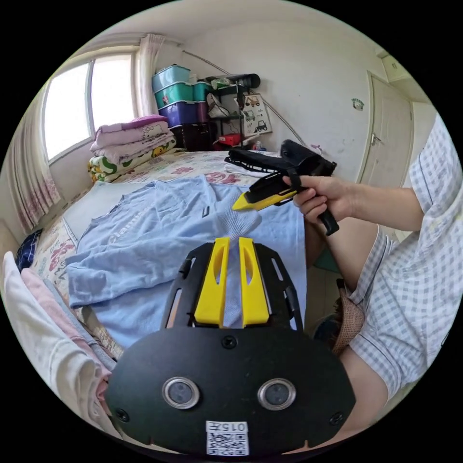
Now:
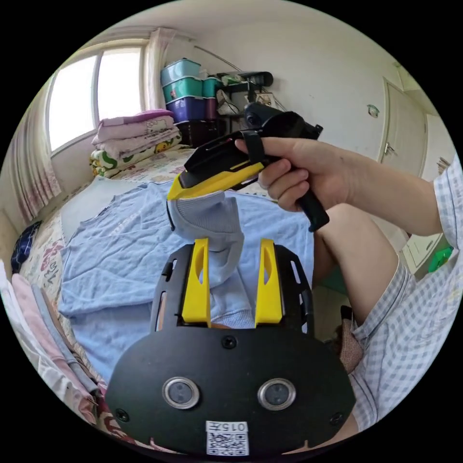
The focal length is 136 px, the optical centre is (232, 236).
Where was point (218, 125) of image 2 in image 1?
[210, 127]
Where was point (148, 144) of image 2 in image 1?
[145, 149]
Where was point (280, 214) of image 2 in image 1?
hidden
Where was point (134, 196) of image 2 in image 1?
[143, 194]
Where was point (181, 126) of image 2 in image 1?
[174, 130]
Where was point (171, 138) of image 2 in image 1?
[166, 142]
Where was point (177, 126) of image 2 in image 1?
[171, 130]
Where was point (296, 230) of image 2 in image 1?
[289, 209]
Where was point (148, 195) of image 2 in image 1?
[157, 192]
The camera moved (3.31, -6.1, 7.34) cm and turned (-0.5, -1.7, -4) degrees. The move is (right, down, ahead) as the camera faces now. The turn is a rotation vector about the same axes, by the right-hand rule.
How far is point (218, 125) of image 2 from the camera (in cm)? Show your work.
In image 1: (210, 127)
Lens distortion: too large to triangulate
Estimated depth ~ 176.6 cm
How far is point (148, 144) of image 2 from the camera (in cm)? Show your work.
In image 1: (145, 149)
Lens distortion: too large to triangulate
Estimated depth ~ 99.7 cm
